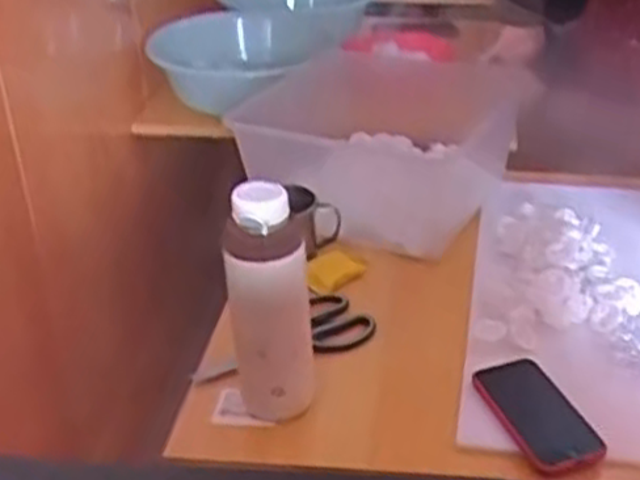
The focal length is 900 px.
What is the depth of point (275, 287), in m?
0.755
